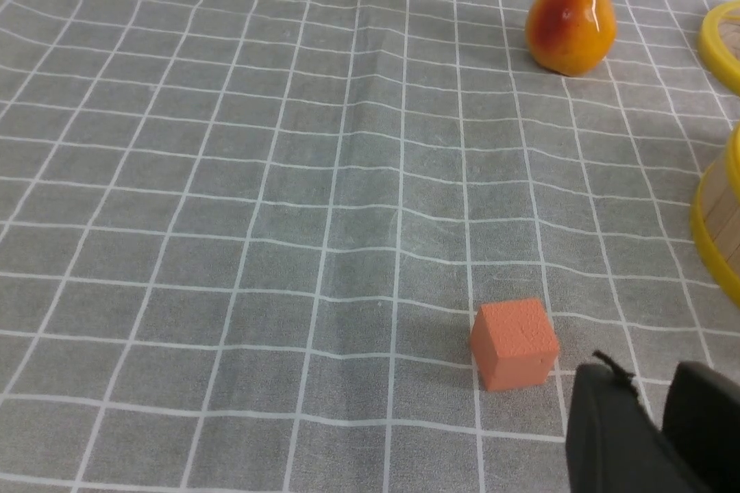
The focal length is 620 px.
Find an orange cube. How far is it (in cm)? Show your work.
Location: (514, 343)
Endpoints: (508, 301), (521, 387)
Size in the image = √((521 - 508)² + (387 - 301)²) = 87 px
Real size ≈ 4.8 cm
Distance from the camera = focal length × real size / size in the image = 620 × 4.8 / 87 = 34.2 cm
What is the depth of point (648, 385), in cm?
35.7
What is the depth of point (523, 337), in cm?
32.8
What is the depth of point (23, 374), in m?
0.320
